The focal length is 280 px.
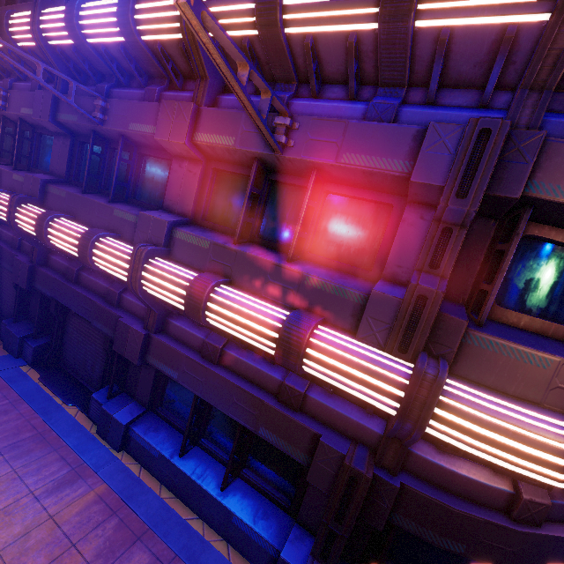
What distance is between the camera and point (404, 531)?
479cm

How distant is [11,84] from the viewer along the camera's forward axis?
9.02m

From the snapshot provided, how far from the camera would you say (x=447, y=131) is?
11.5ft

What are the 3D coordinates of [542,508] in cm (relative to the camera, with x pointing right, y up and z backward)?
(352, -307, -381)

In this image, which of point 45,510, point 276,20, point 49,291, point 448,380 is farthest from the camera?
point 49,291

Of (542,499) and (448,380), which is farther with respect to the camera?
(542,499)

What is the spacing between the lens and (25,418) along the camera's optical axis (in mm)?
6719

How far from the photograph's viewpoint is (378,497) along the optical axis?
3.97 m

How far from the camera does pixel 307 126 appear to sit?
443 centimetres

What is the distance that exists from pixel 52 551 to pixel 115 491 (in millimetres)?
1197

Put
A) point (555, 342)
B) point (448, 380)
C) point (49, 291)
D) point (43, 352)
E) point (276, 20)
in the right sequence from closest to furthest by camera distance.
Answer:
point (448, 380)
point (555, 342)
point (276, 20)
point (49, 291)
point (43, 352)

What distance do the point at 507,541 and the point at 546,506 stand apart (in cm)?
72

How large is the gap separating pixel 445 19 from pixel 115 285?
25.6ft

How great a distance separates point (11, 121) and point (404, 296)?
13.1 m

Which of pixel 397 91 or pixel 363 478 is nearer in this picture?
pixel 363 478

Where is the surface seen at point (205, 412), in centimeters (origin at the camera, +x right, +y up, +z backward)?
(-167, -287, -619)

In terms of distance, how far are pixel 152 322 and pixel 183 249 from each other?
181cm

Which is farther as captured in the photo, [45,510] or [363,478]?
[45,510]

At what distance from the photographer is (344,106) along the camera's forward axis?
14.6 feet

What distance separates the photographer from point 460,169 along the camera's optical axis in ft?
10.8

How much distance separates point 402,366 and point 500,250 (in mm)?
2046

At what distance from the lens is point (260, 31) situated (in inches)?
169

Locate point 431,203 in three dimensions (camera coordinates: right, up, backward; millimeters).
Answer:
(2117, 1118, -3996)
